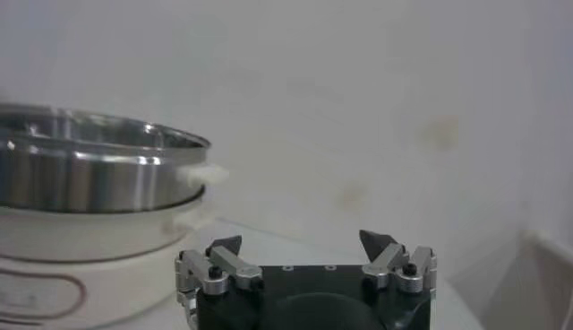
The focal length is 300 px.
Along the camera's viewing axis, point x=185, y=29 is 709 mm out.
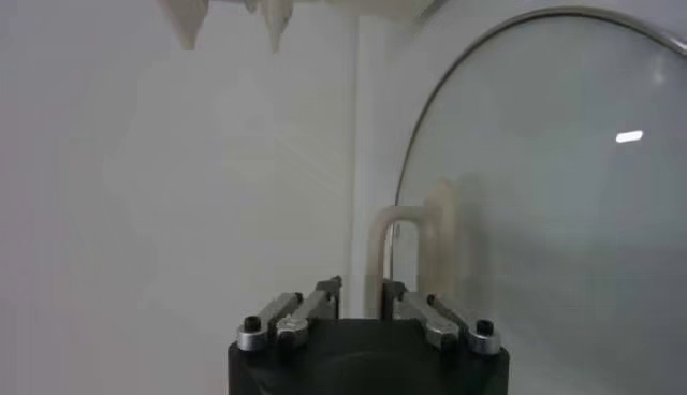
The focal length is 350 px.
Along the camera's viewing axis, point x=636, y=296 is 137 mm out.
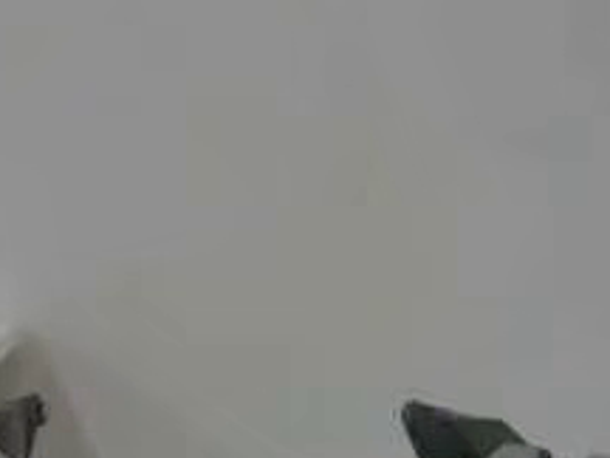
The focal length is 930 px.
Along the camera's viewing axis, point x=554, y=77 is 675 mm out.
